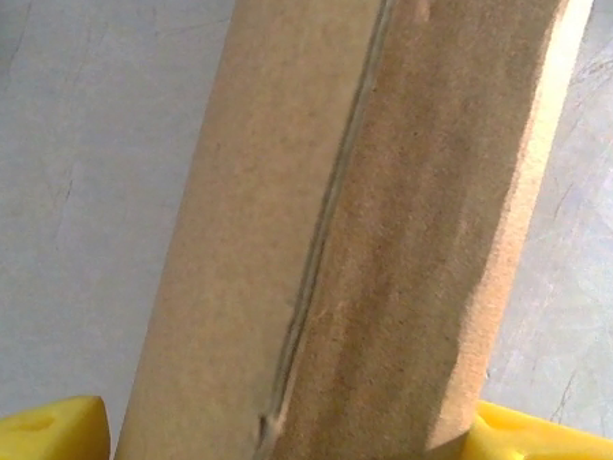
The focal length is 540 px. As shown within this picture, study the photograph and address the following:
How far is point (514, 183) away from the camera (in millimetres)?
73

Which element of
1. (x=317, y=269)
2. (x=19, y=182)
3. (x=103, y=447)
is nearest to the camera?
(x=317, y=269)

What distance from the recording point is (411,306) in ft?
0.227

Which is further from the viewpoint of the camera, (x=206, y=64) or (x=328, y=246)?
(x=206, y=64)

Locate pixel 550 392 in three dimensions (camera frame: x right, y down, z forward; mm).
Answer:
(107, 71, 245)

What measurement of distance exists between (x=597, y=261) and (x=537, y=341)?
0.144 feet

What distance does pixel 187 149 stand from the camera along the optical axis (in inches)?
9.25

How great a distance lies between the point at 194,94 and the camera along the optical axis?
0.235m

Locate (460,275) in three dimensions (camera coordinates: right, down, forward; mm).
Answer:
(20, 6, 71)

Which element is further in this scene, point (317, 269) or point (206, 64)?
point (206, 64)

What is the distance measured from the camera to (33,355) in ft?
0.764

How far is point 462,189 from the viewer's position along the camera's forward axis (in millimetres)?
70

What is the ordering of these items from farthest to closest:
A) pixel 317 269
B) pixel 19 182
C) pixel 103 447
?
pixel 19 182
pixel 103 447
pixel 317 269

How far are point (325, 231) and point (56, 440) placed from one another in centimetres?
4.7

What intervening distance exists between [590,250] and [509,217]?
197 mm

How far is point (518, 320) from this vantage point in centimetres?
24.4

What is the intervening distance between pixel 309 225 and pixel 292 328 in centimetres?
1.2

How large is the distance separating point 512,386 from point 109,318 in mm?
181

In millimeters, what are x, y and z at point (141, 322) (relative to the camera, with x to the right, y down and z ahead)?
(-74, 42, 235)

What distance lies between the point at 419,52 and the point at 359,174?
0.055ft

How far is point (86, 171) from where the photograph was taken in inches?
9.17

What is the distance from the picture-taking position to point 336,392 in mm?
66

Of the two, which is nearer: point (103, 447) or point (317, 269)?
point (317, 269)
